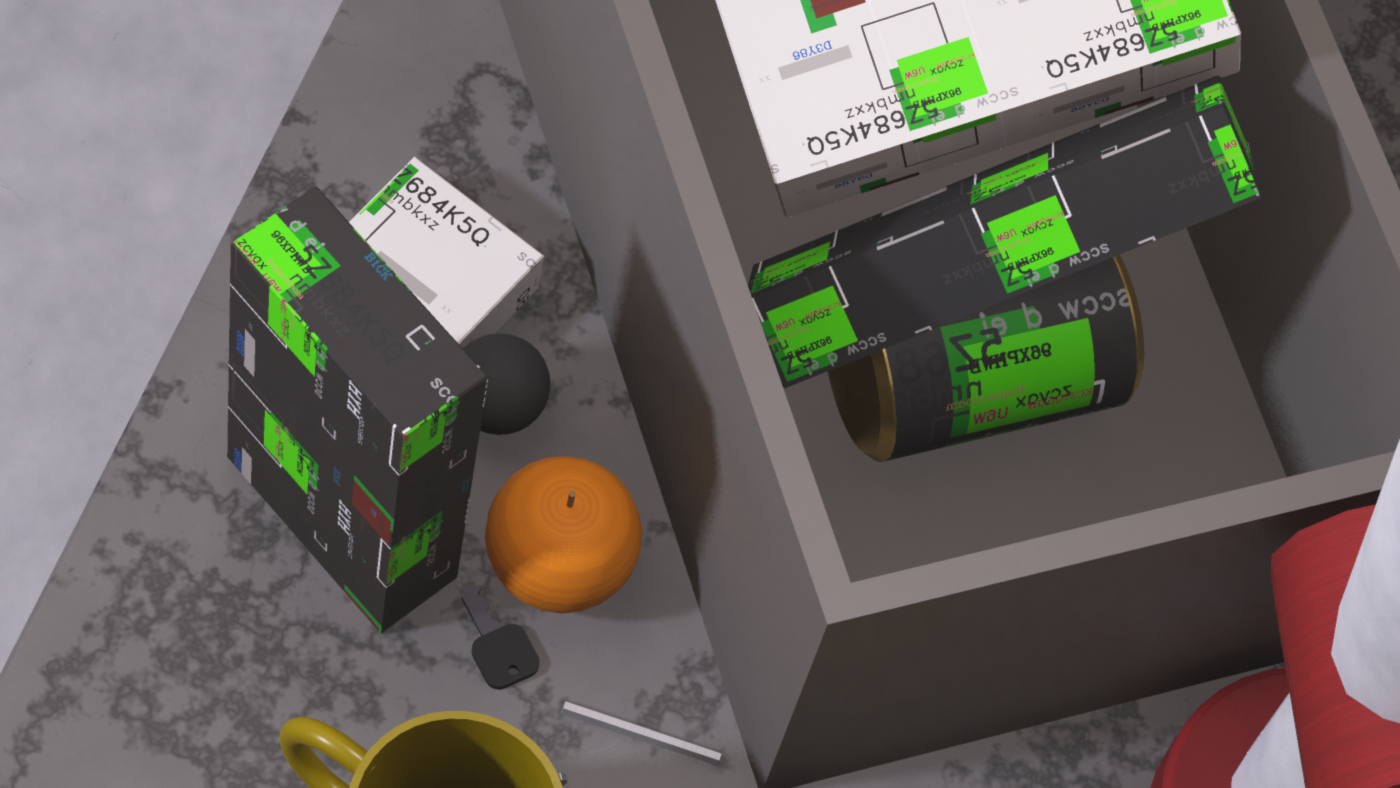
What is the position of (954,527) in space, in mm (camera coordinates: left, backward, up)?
(-101, -1480, -53)

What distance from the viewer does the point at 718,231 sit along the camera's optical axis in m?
1.33

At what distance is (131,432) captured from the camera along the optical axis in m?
1.46

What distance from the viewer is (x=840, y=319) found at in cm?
138.8

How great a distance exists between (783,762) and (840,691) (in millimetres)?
65

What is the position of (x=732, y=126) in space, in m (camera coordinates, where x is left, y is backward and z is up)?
(-0.013, -1.548, 0.111)

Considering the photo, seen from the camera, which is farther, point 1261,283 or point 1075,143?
point 1261,283

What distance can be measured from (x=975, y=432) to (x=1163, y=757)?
5.70 inches

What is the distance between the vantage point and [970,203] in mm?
1377

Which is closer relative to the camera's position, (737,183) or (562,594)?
(562,594)

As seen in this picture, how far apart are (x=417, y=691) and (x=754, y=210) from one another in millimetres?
252

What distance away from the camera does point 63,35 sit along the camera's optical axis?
259.4 centimetres

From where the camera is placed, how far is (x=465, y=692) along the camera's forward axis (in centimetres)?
142.8

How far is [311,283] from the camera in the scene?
4.257 ft

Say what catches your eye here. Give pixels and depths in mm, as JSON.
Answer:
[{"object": "key", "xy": [499, 645], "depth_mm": 1434}]

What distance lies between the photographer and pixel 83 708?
140.7 cm

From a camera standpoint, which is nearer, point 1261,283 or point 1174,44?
point 1174,44

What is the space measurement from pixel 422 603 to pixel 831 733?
0.566 feet
